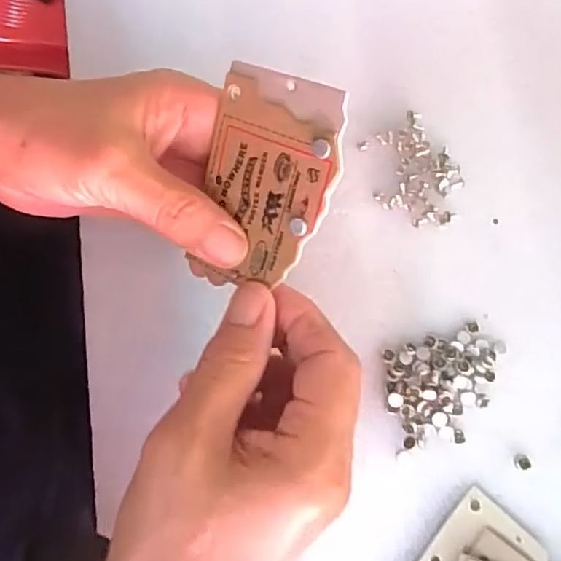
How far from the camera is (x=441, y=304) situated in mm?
291

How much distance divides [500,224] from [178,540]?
20.9 cm

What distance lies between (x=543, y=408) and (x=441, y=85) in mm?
166

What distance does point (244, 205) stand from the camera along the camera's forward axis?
0.738 feet

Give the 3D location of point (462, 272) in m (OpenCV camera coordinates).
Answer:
(0.089, -0.008, 0.293)

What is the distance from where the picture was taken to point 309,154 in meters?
0.20

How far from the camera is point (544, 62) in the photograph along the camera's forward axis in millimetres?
301

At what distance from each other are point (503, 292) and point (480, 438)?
0.229 ft

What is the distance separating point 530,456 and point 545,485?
14mm

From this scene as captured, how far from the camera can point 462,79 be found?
29.7cm

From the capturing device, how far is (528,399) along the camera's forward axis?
0.29 metres

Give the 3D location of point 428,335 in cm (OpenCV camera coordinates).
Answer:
(7.0, 2.2, 28.8)

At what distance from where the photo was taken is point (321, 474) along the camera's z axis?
0.19 meters

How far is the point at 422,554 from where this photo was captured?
0.28 m

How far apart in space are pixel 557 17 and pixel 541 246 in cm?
12.7

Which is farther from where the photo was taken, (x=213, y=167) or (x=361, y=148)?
(x=361, y=148)

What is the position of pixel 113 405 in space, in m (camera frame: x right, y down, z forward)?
(-0.081, 0.056, 0.284)

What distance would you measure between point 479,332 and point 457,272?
0.03 metres

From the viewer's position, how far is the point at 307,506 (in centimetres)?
19.3
